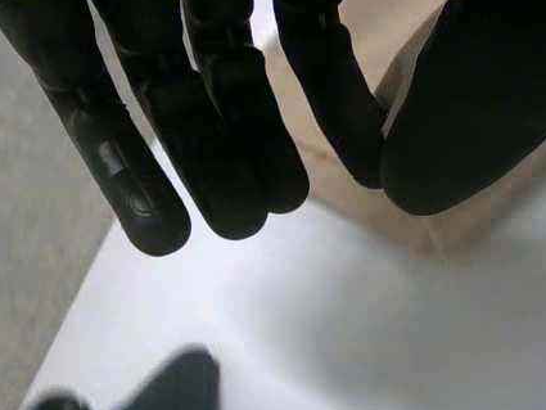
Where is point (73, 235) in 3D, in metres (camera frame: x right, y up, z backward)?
(-0.208, -0.033, -0.531)

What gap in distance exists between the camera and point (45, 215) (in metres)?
0.517

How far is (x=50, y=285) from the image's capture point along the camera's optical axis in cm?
51.8

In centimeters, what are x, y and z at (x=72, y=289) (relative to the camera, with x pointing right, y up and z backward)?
(-21.0, -8.9, -52.8)

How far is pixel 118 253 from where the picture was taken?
47.9cm

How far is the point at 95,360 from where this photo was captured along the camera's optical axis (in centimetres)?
38.8

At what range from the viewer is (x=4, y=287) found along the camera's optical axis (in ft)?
1.625

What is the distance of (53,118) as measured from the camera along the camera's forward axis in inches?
20.60

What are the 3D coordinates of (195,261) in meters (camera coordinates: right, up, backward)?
(-0.048, -0.036, -0.315)

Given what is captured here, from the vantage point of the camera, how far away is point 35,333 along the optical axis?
0.508 meters

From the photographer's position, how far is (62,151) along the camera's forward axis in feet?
1.729

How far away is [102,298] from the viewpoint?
1.481 ft
